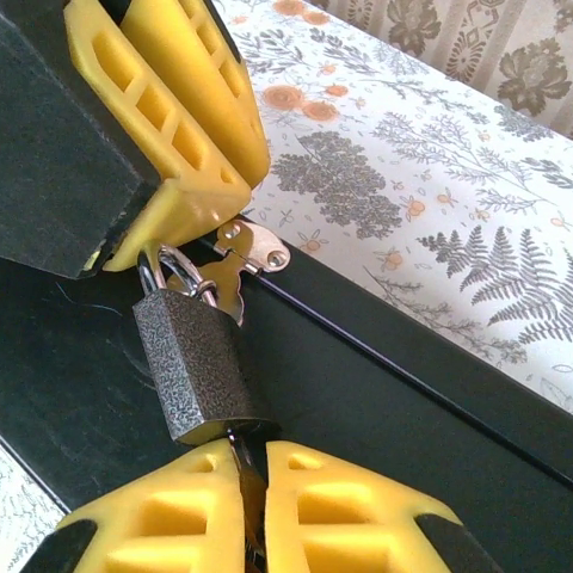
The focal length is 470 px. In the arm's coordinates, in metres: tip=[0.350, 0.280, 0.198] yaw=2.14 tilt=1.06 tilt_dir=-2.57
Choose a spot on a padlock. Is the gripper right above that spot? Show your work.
Padlock: pixel (209, 393)
Where the gripper would land: (253, 557)
Offset right in the image ≈ -0.009 m
Offset up in the image ≈ 0.008 m
Image right, in the arm's axes = (cos(yaw), sin(yaw)) = (cos(2.14), sin(2.14)) = (-0.539, 0.842)
Image up, in the arm's axes = (-sin(yaw), cos(yaw)) = (-0.842, -0.539)
Move = offset right × image right + offset up × image up = -0.009 × (-0.539, 0.842) + 0.008 × (-0.842, -0.539) = (-0.002, -0.012) m
Target = tip + move = (0.350, 0.280) + (-0.002, -0.012) = (0.348, 0.268) m
Length of the move = √((-0.002)² + (-0.012)²) = 0.012 m
Lined up (within 0.02 m)? 0.012 < 0.02, so yes
